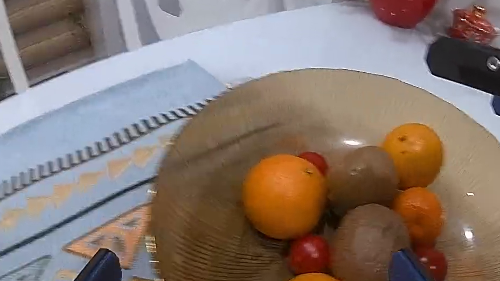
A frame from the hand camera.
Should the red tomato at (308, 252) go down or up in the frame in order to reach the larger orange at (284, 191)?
Up
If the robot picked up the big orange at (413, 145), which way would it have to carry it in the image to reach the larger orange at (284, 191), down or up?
Down
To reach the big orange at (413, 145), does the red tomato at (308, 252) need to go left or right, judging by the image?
Right
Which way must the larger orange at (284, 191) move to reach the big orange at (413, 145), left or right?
Right
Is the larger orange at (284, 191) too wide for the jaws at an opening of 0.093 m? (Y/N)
N
